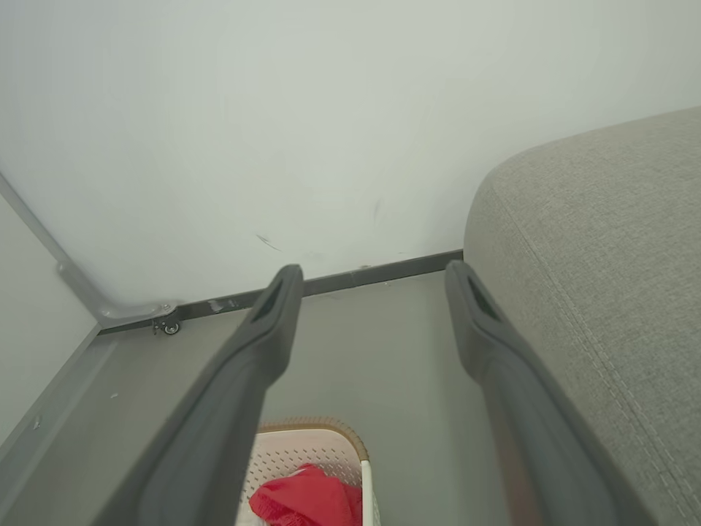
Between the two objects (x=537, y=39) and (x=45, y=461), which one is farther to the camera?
(x=45, y=461)

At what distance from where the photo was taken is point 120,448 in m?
0.693

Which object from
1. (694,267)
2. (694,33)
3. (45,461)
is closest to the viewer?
(694,267)

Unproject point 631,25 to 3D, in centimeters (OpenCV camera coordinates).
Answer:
(44.8, -37.9, 56.3)

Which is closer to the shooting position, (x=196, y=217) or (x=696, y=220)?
(x=696, y=220)

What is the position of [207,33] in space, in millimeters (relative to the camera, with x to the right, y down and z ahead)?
(-236, -380, 618)

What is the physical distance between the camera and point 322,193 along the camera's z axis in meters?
0.773

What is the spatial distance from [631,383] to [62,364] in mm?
1055

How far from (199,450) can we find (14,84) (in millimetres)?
944

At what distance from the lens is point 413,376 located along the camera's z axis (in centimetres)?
65.1

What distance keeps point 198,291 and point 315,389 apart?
454mm

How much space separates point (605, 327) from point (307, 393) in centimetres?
56.7

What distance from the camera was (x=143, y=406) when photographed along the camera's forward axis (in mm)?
769

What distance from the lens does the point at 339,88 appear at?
2.146ft

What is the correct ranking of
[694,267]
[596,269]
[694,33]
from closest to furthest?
[694,267] → [596,269] → [694,33]

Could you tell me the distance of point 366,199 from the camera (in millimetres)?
776

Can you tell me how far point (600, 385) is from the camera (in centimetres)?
20.8

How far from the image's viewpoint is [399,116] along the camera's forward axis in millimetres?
674

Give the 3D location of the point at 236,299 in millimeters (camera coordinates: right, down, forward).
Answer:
(-299, 96, 953)

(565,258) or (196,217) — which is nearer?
(565,258)

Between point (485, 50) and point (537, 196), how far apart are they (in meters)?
0.383

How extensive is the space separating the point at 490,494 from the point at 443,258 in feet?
1.664

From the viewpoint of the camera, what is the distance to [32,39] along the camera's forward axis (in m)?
0.636
